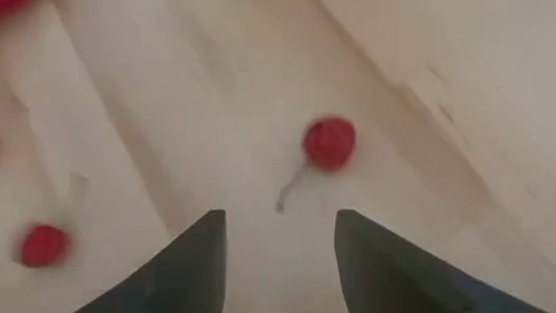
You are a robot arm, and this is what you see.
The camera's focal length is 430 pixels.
**Question:** Distance the end effector must still advance to come level with the stem at x=306, y=163, in cm? Roughly is fine. Tell me briefly.
**Answer:** About 10cm, forward only.

**Question:** What's the lateral misalignment of the stem at x=306, y=163 relative to the jaws, in cm? Roughly is fine. Tell me briefly.
**Answer:** 2cm to the right, more or less.

